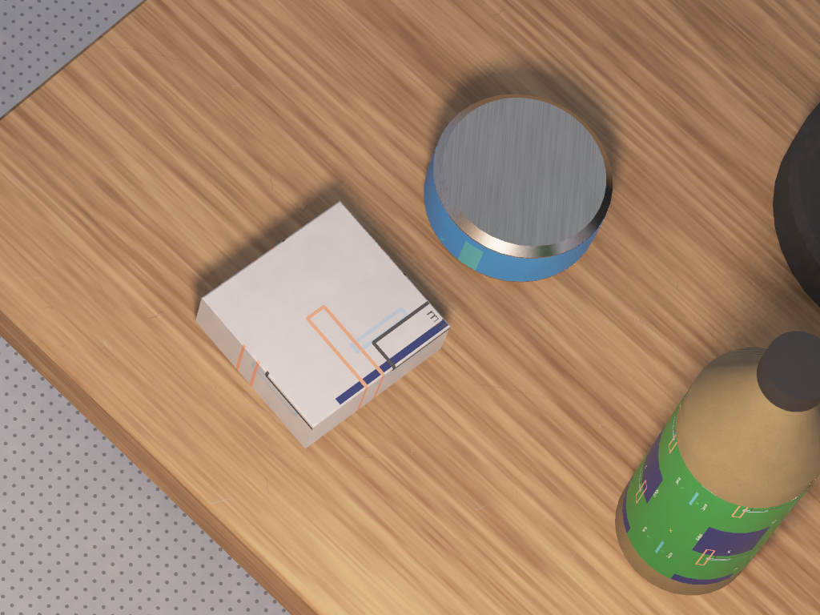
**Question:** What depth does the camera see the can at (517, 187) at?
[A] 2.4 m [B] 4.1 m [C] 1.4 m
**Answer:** C

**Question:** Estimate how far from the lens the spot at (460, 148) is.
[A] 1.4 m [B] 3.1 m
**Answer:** A

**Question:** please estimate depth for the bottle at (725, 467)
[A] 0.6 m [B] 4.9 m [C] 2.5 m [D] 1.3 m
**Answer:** D

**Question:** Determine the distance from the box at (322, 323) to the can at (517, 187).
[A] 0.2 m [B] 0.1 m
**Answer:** B

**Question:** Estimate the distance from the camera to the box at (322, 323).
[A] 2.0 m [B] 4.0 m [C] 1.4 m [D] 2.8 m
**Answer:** C

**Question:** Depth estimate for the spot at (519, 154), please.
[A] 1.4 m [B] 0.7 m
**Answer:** A

